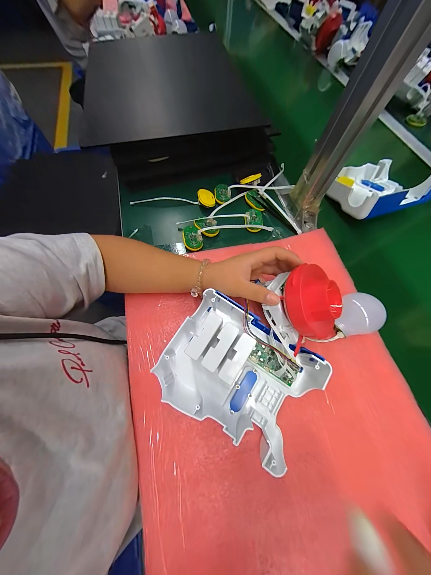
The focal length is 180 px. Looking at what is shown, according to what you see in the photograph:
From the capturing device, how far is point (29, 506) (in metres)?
0.135

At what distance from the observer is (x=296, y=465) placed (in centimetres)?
22.0

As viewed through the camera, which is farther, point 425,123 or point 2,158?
point 2,158

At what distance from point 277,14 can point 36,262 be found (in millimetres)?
1779

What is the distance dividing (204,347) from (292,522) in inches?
8.55

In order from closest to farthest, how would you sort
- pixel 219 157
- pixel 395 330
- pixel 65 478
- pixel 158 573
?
pixel 65 478
pixel 158 573
pixel 219 157
pixel 395 330

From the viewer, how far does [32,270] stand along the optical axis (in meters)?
0.198

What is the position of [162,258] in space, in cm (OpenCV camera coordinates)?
(-8.0, -4.3, 27.3)

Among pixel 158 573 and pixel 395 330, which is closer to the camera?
pixel 158 573

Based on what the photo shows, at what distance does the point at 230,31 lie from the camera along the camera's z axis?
1252 millimetres

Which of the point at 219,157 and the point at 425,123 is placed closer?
the point at 219,157

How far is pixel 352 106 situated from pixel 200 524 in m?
0.529

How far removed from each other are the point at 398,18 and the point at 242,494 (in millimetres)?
520

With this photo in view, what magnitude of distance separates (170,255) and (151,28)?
0.921 m

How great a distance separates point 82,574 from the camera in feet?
0.459

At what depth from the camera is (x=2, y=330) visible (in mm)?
168

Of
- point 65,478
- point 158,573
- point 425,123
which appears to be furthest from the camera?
point 425,123

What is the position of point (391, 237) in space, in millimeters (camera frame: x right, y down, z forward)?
(610, -172, 628)

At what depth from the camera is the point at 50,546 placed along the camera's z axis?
13.2 cm

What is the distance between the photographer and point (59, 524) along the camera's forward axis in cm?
14.0

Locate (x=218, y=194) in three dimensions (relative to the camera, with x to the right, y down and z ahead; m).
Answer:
(0.006, -0.201, 0.392)

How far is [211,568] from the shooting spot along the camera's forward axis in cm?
19.3

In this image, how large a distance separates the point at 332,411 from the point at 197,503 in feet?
0.657
